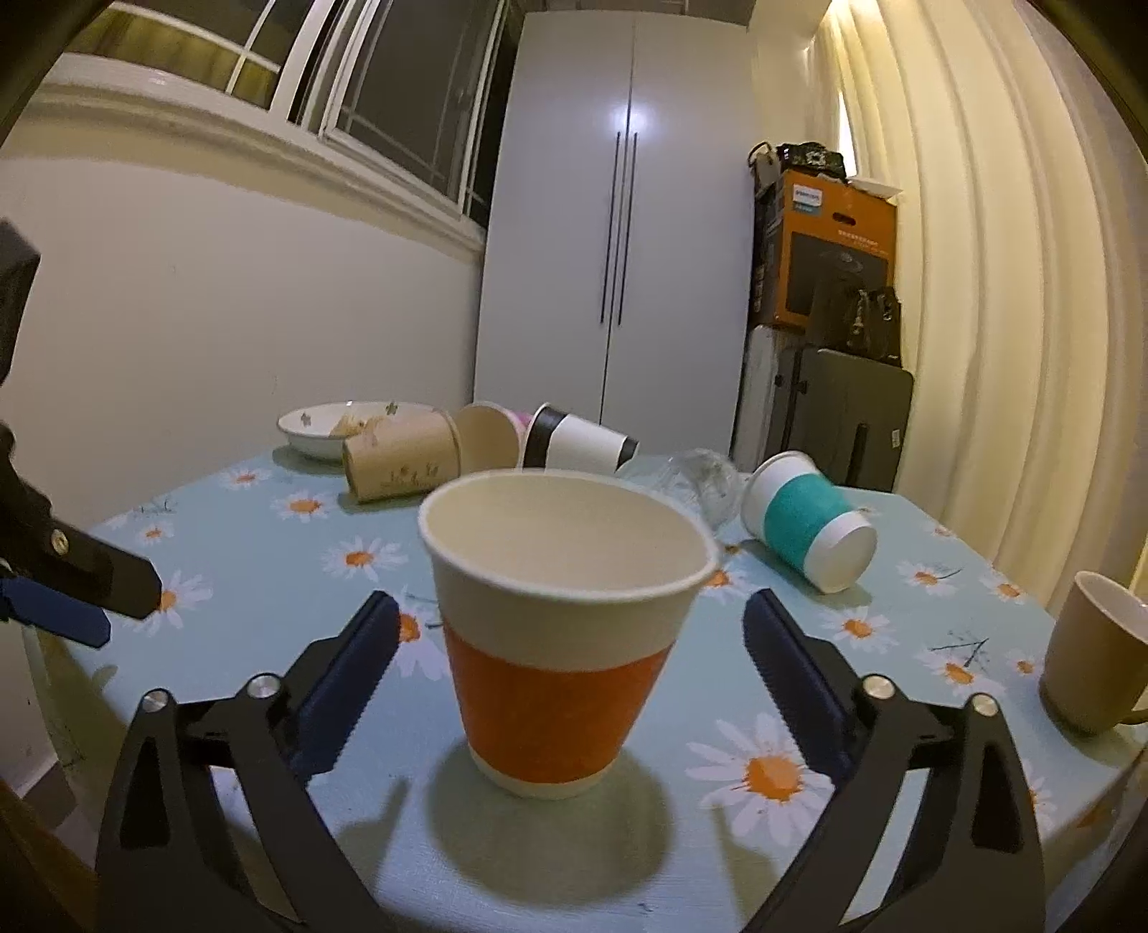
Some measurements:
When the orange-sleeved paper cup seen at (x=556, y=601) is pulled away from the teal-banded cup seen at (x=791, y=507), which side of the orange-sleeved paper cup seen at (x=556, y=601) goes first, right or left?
left
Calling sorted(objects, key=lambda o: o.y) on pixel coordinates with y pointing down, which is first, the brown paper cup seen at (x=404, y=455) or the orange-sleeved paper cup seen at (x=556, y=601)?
the brown paper cup
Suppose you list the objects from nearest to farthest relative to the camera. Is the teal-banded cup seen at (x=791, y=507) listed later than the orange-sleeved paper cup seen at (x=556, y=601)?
yes
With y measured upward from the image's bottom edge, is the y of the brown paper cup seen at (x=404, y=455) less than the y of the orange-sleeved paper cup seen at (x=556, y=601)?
no
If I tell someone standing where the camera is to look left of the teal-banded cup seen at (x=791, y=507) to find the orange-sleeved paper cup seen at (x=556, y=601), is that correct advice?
yes
